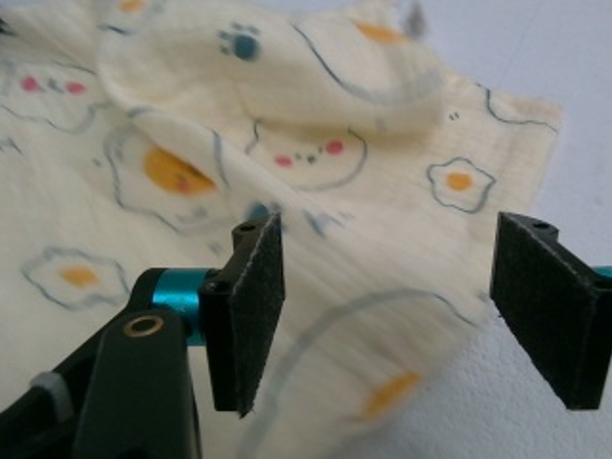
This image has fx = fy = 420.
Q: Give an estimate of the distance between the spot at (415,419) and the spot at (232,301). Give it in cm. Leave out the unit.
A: 8
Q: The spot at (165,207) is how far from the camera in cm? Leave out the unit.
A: 17
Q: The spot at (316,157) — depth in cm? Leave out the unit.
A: 18
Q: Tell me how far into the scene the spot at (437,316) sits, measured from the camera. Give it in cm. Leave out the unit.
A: 14
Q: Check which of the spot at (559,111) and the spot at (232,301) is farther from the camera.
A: spot at (559,111)
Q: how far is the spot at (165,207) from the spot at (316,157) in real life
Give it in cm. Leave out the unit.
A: 6
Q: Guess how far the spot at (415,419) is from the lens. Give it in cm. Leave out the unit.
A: 12
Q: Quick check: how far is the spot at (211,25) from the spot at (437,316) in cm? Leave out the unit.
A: 15
